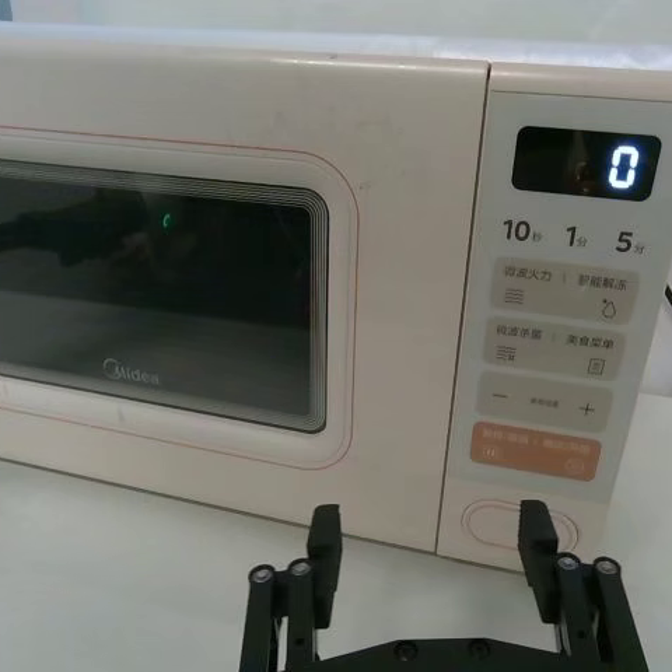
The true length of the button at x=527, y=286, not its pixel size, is 6 centimeters.
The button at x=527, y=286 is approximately 2 centimeters in width.
